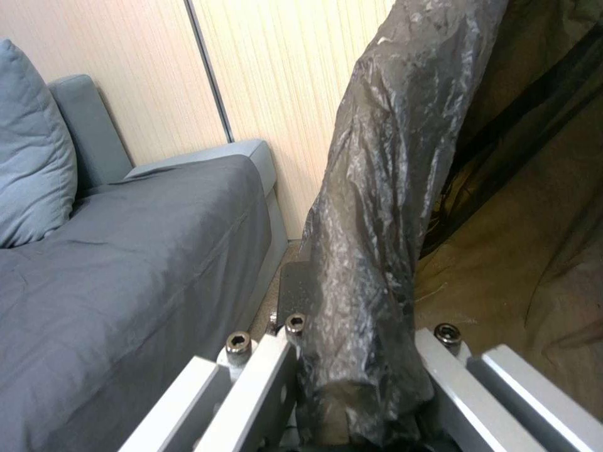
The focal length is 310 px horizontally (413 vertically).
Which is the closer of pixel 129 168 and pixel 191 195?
pixel 191 195

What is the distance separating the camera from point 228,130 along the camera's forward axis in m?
0.875

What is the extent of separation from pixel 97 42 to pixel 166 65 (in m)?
0.211

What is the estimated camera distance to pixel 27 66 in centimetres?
79.9

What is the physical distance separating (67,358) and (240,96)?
23.13 inches

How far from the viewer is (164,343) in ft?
1.554

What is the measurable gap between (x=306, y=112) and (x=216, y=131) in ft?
0.938

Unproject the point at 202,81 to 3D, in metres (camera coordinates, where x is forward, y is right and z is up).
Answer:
(0.817, -0.260, 0.300)

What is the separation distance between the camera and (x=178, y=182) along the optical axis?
75.3 centimetres

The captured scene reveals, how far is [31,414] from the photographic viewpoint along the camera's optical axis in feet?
1.095

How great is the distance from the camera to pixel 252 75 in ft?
2.494

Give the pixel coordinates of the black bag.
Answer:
(383,207)

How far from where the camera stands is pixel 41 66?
963mm

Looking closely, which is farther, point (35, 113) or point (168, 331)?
point (35, 113)

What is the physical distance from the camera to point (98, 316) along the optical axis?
16.90 inches

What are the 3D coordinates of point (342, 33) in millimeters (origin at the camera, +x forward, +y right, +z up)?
(643, 88, 313)

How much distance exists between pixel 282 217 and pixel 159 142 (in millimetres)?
438

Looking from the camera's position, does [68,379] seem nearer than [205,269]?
Yes
